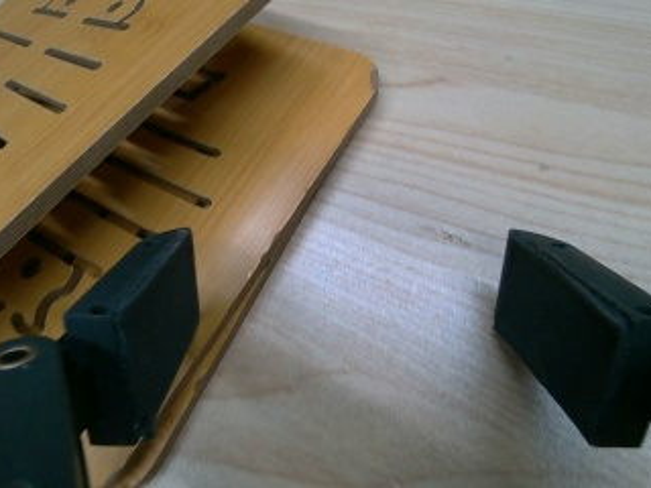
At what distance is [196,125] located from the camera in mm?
124

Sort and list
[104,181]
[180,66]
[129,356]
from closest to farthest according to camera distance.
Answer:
[129,356]
[180,66]
[104,181]

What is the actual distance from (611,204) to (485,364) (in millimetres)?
56

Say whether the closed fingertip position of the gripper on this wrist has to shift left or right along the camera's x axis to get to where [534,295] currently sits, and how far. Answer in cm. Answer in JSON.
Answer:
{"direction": "right", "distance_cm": 3.2}

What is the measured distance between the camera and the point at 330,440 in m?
0.096

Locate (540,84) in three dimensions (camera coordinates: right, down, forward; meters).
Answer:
(0.066, -0.049, 0.138)

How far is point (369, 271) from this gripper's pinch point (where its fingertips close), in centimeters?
0.6

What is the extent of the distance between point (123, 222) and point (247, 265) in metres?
0.032

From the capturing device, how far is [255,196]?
0.391ft

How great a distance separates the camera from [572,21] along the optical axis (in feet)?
0.489

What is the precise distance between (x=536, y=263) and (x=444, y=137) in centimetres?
6.3

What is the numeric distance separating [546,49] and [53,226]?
0.155m

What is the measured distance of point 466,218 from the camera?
0.388 ft

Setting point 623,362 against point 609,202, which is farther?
point 609,202

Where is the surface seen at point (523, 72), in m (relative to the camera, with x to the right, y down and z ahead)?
(0.062, -0.054, 0.140)

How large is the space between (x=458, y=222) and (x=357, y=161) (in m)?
0.034

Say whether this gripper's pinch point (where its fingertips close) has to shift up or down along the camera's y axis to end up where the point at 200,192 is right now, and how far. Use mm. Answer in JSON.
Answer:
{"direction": "up", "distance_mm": 20}

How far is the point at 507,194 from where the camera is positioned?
0.396ft

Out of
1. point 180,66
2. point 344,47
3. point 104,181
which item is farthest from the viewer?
point 344,47

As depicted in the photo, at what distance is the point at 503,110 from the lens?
134 millimetres

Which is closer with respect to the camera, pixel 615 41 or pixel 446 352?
pixel 446 352

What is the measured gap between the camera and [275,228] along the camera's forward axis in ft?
0.375

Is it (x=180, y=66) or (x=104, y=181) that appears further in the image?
(x=104, y=181)

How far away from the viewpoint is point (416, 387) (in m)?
0.100

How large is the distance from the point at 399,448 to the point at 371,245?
49 millimetres

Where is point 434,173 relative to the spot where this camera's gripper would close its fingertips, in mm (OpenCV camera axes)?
(25, -26, 13)

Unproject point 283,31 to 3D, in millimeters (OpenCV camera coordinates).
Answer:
(-14, -71, 148)
